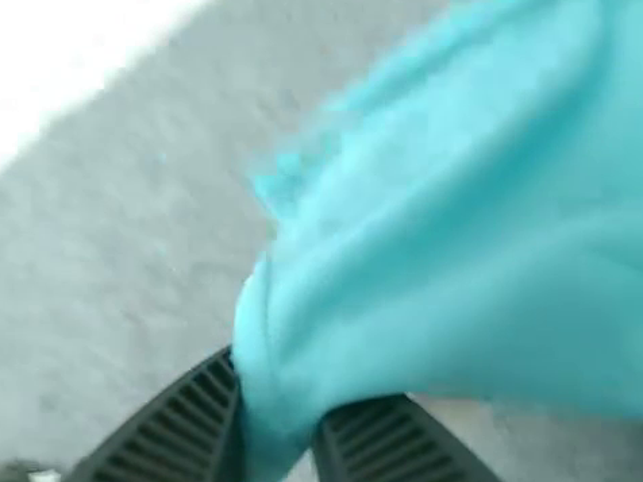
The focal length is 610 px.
> Tell me: the point at 305,427 or the point at 77,192, which is nearer the camera?
The point at 305,427
> What's the distance to the point at 577,481 from the camera position?
~24.8 cm
> I'd like to know which is nearer the camera: the point at 20,186 or the point at 147,344.
The point at 147,344
> Estimate the real-world distance between the point at 577,481 and the point at 77,192.
~34.1 cm
> Compute the depth of the point at 95,242 in camera coordinates.
~39.3 cm
